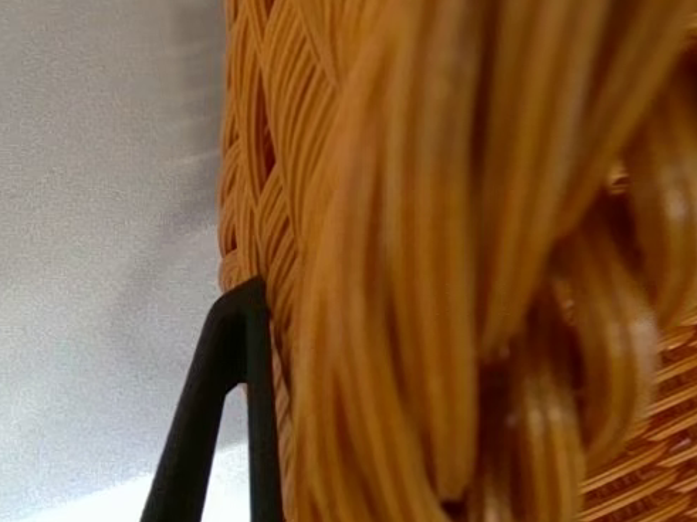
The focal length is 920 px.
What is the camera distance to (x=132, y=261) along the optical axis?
17.5cm

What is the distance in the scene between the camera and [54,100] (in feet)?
0.470

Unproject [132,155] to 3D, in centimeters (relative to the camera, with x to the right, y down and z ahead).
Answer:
(-3.8, -1.8, 15.8)

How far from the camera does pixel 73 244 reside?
0.165 metres

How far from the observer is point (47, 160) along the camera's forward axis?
0.150 m

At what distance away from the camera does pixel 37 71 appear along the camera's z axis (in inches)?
5.43

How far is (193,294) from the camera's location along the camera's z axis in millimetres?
190

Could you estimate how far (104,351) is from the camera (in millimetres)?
189

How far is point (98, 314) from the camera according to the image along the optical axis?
0.593 feet

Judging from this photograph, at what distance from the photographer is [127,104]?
15.0 cm
